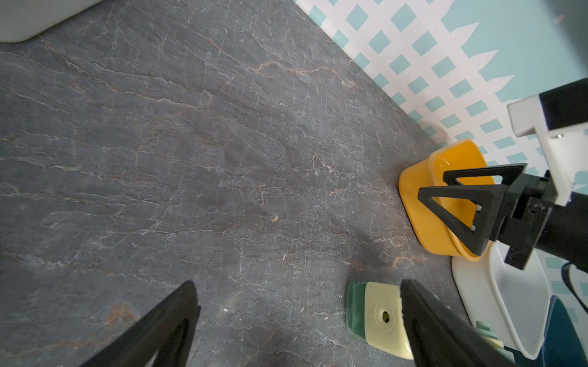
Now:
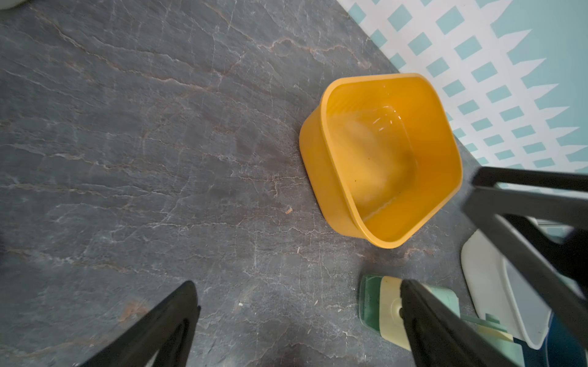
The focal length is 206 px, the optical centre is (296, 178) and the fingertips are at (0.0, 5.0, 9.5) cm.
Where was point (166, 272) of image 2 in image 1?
[153, 277]
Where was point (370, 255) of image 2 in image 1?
[357, 263]
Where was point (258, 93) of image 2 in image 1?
[246, 110]
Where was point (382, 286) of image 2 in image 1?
[367, 291]
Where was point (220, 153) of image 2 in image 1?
[208, 164]
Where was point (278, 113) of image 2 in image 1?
[264, 128]
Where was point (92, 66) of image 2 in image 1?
[92, 88]
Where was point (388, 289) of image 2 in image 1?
[372, 294]
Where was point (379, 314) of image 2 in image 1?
[364, 320]
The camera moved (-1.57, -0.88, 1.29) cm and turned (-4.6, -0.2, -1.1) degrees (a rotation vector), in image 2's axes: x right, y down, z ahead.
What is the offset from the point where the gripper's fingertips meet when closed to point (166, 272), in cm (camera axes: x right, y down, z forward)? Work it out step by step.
Match in image 1: (153, 277)
Lens distortion: small
Without the rotation = (153, 277) rotated by (4.6, 0.2, 1.1) degrees = (157, 255)
Parallax in y = 255 - 272 = -17 px
Pixels from centre = 255 - 178 = 77 px
Depth = (focal length × move down - pixels from centre × move ahead) / parallax = (206 × (-0.88) - 77 × 1.29) / (-17) = (-181.28 - 99.33) / (-17) = -280.61 / (-17) = 16.5 cm
Right of the camera ≈ -10.5 cm
Down from the camera ≈ 7.1 cm
Offset = (right, down, depth) - fingertips = (-10.5, 7.1, 16.5) - (0.0, 5.0, 9.5) = (-10.5, 2.1, 7.0) cm
Between the fingers? no
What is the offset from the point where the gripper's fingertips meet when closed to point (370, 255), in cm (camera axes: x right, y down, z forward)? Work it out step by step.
Match in image 1: (357, 263)
Lens distortion: small
Without the rotation = (357, 263) rotated by (4.6, 0.2, 1.1) degrees = (355, 245)
Parallax in x = 355 - 370 = -15 px
Pixels from centre = 355 - 296 = 59 px
Depth = (focal length × move right - pixels from centre × move ahead) / parallax = (206 × (-1.57) - 59 × 1.29) / (-15) = (-323.42 - 76.11) / (-15) = -399.53 / (-15) = 26.6 cm
Right of the camera ≈ 9.6 cm
Down from the camera ≈ 9.4 cm
Offset = (right, down, depth) - fingertips = (9.6, 9.4, 26.6) - (0.0, 5.0, 9.5) = (9.6, 4.4, 17.1) cm
Between the fingers? no
